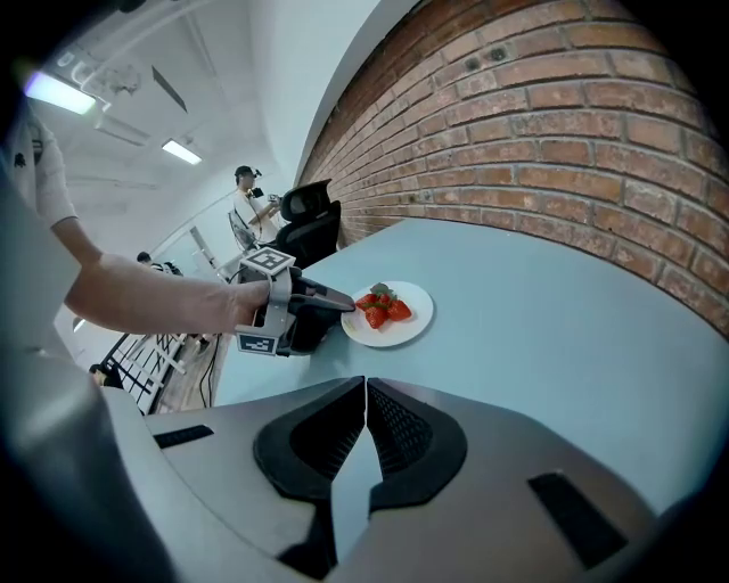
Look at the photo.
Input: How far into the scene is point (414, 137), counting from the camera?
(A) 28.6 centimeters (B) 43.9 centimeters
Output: B
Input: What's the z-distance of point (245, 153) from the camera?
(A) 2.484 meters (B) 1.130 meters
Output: A
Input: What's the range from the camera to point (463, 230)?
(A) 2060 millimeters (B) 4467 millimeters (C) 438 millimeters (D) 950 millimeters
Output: C
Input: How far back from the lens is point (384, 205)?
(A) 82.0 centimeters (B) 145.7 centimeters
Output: A
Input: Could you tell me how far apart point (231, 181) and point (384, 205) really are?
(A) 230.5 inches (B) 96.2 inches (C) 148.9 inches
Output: C
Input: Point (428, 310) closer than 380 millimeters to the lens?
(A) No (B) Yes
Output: B
